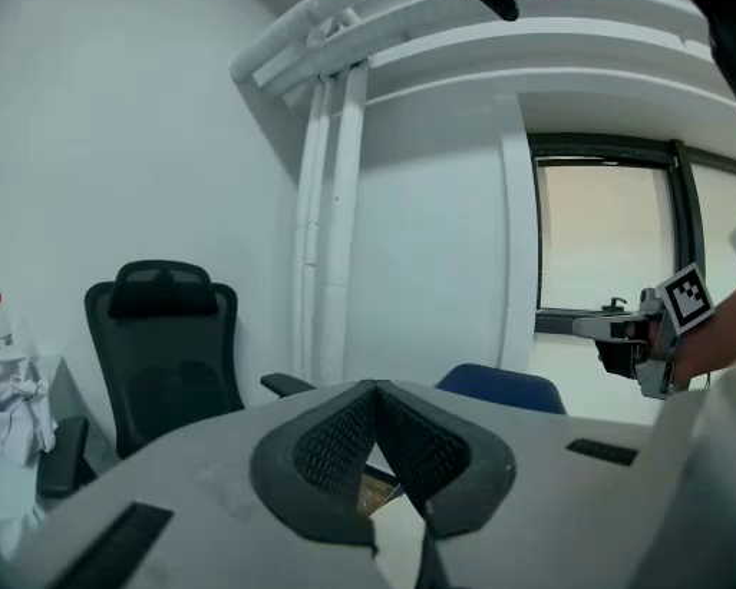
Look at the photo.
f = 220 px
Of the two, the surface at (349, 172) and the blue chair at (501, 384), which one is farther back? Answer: the surface at (349, 172)
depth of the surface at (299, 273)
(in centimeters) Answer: around 79 centimeters
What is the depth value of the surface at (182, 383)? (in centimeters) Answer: around 56 centimeters
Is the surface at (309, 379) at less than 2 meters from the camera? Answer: yes
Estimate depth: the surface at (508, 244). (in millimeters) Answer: around 627 millimeters
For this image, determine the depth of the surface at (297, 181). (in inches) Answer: around 42 inches
